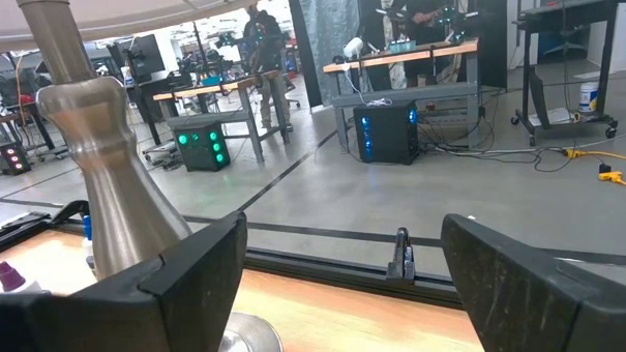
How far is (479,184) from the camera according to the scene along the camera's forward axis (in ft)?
6.040

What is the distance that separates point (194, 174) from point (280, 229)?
1.452m

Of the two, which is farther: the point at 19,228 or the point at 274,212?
the point at 274,212

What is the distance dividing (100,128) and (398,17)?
258.9cm

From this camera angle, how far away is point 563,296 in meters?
0.059

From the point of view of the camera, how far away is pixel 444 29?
2326 millimetres

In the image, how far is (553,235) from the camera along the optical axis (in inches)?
52.75

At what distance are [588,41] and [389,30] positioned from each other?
7.455 feet

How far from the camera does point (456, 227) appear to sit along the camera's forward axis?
96 millimetres

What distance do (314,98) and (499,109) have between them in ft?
6.308

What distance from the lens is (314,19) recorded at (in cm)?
361.4

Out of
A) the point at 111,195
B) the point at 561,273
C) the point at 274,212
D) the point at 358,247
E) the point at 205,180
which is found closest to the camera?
the point at 561,273

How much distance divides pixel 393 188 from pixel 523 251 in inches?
77.53

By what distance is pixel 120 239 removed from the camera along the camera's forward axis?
17.6cm

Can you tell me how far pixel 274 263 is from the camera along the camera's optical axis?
1.370ft

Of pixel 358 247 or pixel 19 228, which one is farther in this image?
pixel 358 247

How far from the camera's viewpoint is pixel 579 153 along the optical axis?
194.9cm

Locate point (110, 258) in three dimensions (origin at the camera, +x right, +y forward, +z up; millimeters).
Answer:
(-106, 175, -43)

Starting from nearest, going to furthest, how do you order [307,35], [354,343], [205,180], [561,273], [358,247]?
[561,273]
[354,343]
[358,247]
[205,180]
[307,35]

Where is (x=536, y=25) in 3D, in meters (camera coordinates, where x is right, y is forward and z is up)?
(1.367, 2.027, 0.921)

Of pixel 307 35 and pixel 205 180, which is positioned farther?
pixel 307 35

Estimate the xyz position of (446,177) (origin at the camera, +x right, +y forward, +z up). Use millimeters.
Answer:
(800, 1999, -10)

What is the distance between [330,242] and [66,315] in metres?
1.580
